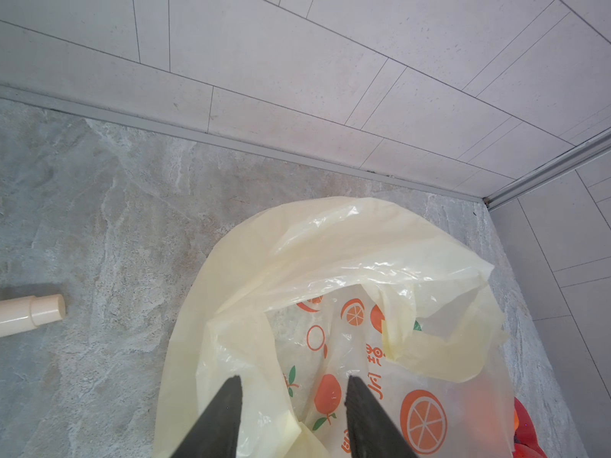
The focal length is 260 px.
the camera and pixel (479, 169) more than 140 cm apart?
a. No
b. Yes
a
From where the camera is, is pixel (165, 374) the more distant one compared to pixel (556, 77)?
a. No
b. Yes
a
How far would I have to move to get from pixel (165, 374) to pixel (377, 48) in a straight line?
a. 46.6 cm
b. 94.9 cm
a
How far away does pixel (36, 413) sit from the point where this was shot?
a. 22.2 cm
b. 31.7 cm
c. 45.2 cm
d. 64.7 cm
a
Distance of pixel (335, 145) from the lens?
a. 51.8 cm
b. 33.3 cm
a
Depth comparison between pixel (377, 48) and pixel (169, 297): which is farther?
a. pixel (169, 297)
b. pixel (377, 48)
b
